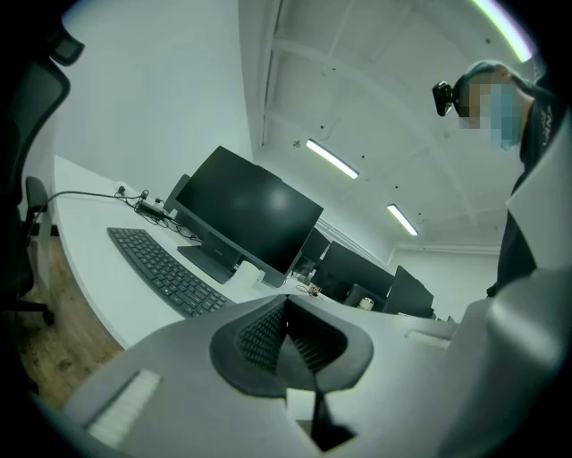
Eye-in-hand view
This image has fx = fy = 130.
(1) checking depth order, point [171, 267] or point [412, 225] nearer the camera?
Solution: point [171, 267]
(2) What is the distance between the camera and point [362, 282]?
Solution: approximately 0.90 m
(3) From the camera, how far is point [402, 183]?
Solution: approximately 2.31 m
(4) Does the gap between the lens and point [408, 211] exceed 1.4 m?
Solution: yes
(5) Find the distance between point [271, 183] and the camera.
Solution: approximately 0.51 m
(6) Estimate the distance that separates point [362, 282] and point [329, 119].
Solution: approximately 2.80 m
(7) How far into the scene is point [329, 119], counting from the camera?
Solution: approximately 2.12 m
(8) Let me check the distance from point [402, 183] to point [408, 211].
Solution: approximately 0.89 m
